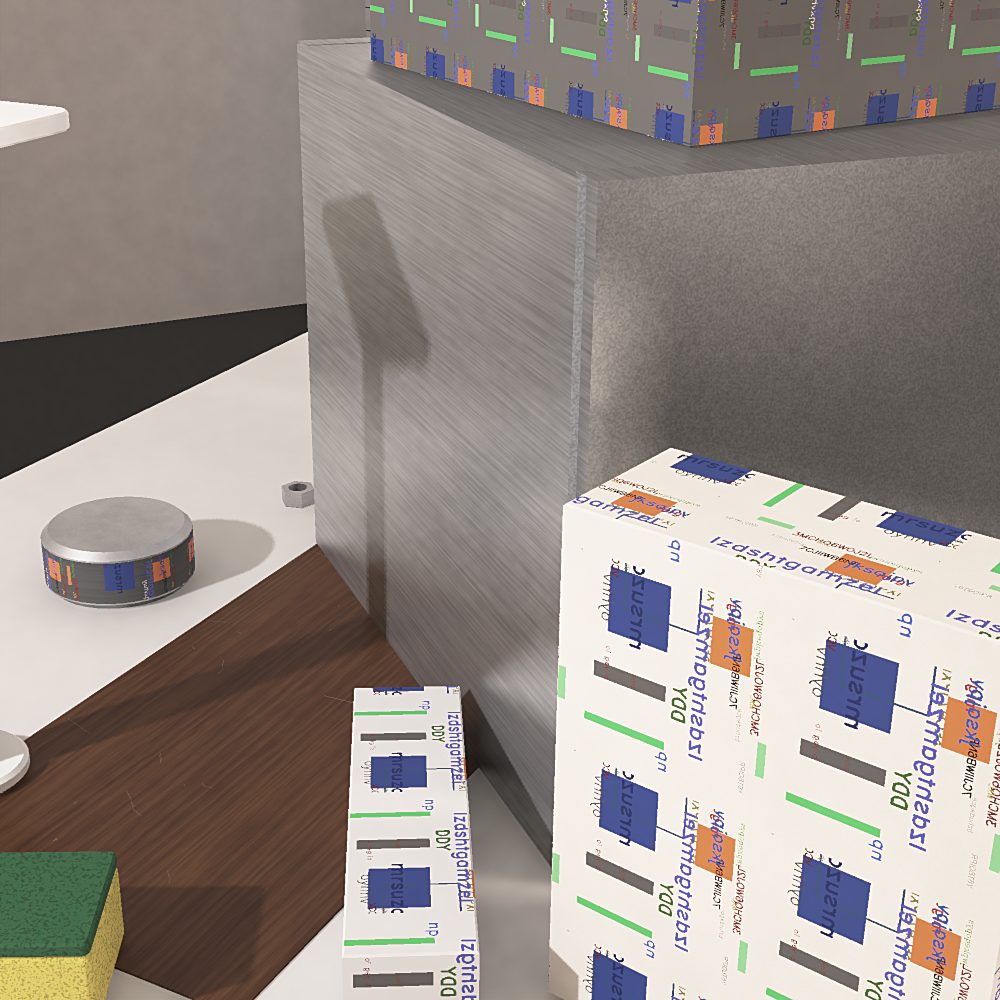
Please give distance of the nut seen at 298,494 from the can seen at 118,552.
16.4 centimeters.
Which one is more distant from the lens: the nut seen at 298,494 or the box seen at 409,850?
The nut.
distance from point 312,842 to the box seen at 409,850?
8.4 centimeters.
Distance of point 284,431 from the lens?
114.5 centimeters.
